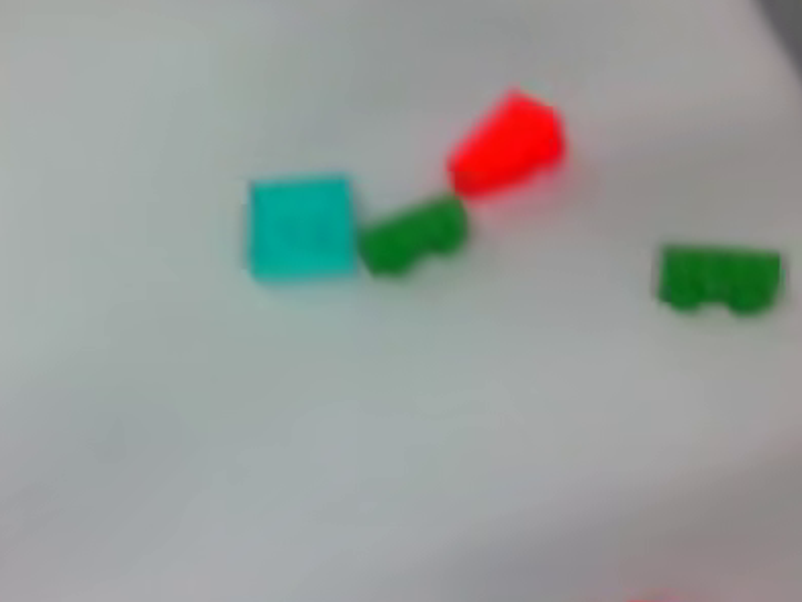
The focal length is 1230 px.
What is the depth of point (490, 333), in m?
0.354
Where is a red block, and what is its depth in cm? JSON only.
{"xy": [519, 143], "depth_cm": 37.0}
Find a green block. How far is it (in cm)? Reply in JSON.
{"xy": [427, 229], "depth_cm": 36.3}
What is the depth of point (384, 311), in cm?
36.4
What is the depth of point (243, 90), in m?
0.416
